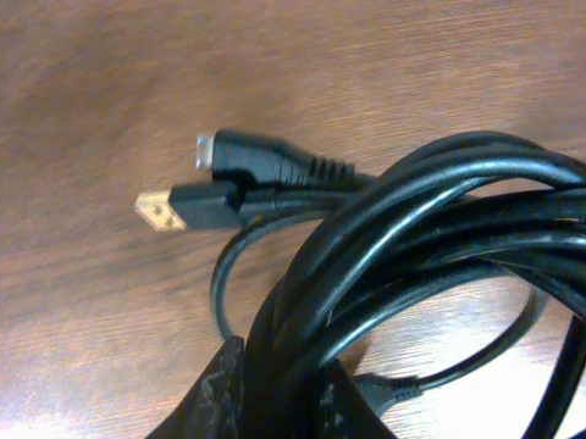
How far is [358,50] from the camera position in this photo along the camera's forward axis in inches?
8.39

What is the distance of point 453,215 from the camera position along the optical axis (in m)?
0.09

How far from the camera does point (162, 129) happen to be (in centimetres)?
20.6

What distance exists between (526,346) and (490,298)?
3.4 cm

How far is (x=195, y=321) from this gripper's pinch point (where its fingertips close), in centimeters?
12.3

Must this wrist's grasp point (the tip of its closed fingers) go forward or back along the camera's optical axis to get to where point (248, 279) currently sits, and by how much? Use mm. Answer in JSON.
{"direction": "forward", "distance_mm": 113}

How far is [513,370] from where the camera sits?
217 mm

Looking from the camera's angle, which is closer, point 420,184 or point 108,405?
point 420,184

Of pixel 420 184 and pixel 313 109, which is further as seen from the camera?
pixel 313 109

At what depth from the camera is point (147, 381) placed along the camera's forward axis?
0.671ft

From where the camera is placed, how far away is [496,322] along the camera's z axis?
21.6cm

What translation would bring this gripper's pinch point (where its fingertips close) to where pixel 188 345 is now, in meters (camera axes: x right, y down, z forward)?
(-0.052, 0.032, 0.111)

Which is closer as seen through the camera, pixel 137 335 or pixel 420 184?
pixel 420 184

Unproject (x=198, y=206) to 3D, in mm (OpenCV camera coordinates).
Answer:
(-33, -4, 136)

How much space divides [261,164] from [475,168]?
0.224 ft

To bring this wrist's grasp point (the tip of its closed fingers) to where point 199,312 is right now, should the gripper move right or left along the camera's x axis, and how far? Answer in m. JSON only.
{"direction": "left", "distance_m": 0.046}

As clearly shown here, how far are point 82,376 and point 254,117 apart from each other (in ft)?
0.53

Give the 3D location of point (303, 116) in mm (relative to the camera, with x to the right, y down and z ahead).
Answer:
(5, -55, 211)

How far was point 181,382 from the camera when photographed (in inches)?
8.10

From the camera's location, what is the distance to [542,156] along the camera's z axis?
0.08 meters

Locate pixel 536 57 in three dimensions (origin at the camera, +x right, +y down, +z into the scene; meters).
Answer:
(0.134, -0.089, 0.219)

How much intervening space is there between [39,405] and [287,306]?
0.19m

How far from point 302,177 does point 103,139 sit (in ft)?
0.43

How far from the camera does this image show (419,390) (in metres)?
0.21
